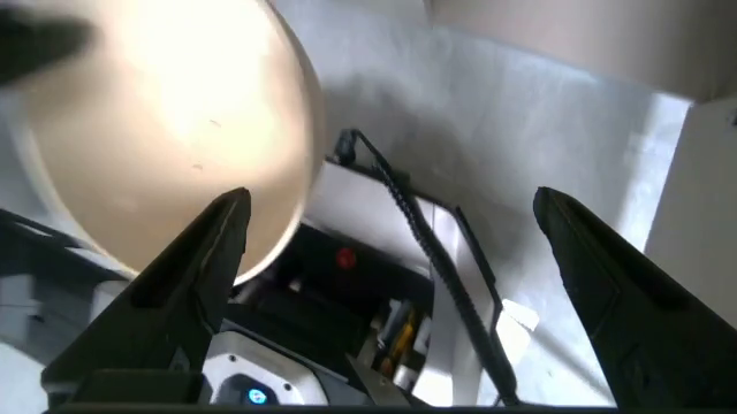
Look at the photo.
What's the depth of the surface at <549, 359> in this frame in cm? A rough figure will do.
73
Please report the distance between the lens and the surface at <416, 152>. I need it in cm. A rough figure will do.
73
Of the two, the surface at <454, 66> and the surface at <416, 216>, which is closest to the camera?
surface at <416, 216>
Work out whether the surface at <458, 354> or the surface at <534, 339> is the more distant one.
surface at <534, 339>
